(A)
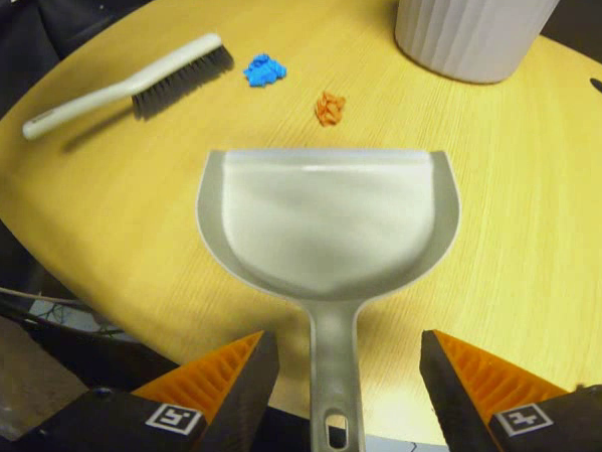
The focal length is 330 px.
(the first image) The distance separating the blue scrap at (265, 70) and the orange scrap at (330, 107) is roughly 10.6 centimetres.
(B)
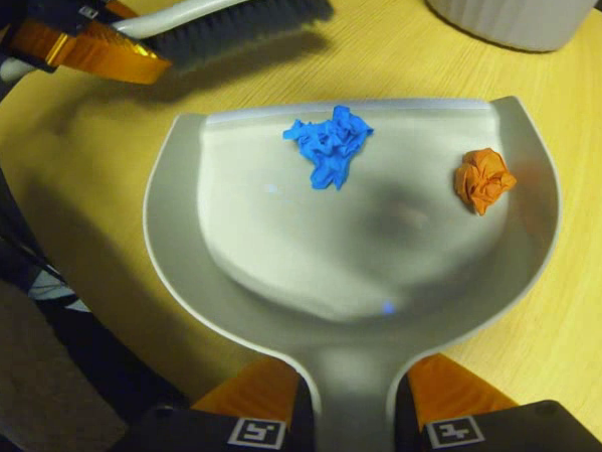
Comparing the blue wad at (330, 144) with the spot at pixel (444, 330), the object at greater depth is the blue wad at (330, 144).
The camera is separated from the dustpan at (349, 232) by 16.8 centimetres.
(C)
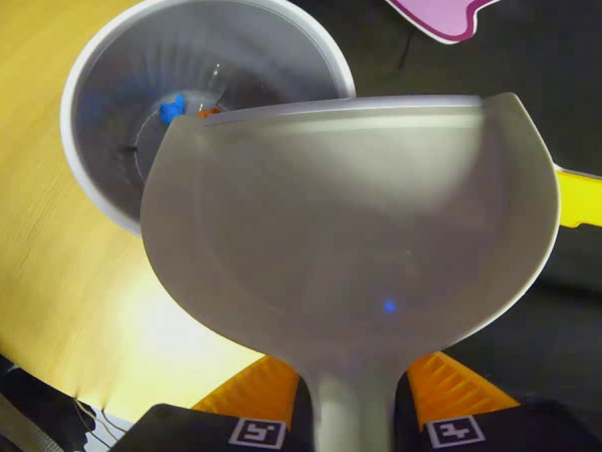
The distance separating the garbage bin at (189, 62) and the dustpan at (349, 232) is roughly 28.1 centimetres.
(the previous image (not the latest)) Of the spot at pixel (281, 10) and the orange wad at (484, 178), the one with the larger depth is the spot at pixel (281, 10).
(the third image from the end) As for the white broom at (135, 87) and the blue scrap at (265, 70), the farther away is the blue scrap.
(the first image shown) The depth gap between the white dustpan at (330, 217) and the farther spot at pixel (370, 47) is 10.7 centimetres.
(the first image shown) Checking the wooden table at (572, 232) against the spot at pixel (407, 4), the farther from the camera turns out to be the spot at pixel (407, 4).
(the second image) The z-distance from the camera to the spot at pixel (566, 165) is 17.6 centimetres.
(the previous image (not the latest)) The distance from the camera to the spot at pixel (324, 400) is 9.9 centimetres.
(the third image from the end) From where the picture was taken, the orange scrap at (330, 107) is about 29.1 centimetres away.
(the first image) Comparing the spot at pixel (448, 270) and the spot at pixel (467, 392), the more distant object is the spot at pixel (448, 270).
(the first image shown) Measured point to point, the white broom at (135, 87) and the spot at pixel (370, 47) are 30.3 centimetres apart.
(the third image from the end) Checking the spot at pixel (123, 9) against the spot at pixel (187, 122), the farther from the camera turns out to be the spot at pixel (123, 9).
